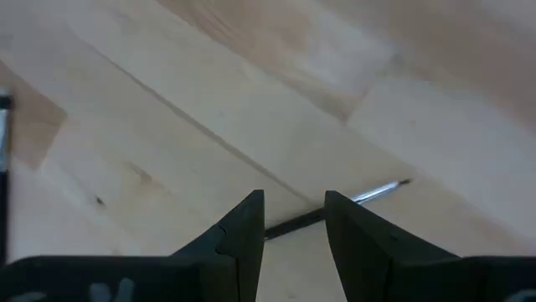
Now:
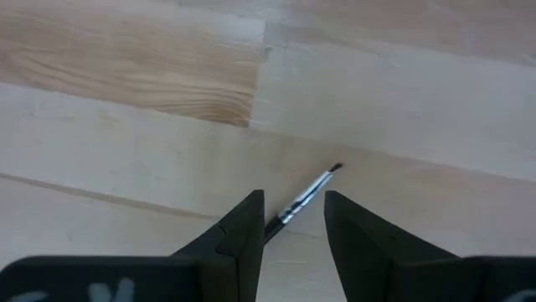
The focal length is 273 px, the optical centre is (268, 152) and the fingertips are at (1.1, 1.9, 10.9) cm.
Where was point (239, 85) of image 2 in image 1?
[353, 87]
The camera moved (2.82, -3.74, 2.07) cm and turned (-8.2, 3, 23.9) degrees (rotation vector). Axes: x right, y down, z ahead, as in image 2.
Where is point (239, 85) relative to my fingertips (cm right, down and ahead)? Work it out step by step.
In image 1: (353, 87)
Lens distortion: small
Without the rotation = (353, 87) rotated by (8.2, -3, -23.9) degrees = (299, 18)
Parallax in y = 18 - 85 = -67 px
Pixels from centre = 18 - 152 = -134 px
Depth = (focal length * move down - pixels from centre * move ahead) / parallax = (273 * (-3.74) - (-134) * 2.07) / (-67) = (-1021.02 - (-277.38)) / (-67) = -743.64 / (-67) = 11.1 cm
Right of the camera = (x - centre x) * depth / focal length = (239 - 268) * 11.1 / 273 = -1.2 cm
Down from the camera = (y - centre y) * depth / focal length = (85 - 152) * 11.1 / 273 = -2.7 cm
From the fingertips = (right, down, depth) - fingertips = (-1.2, -2.7, 11.1) - (1.1, 1.9, 10.9) = (-2.3, -4.6, 0.2) cm
Would closing now pinch that exact spot? no
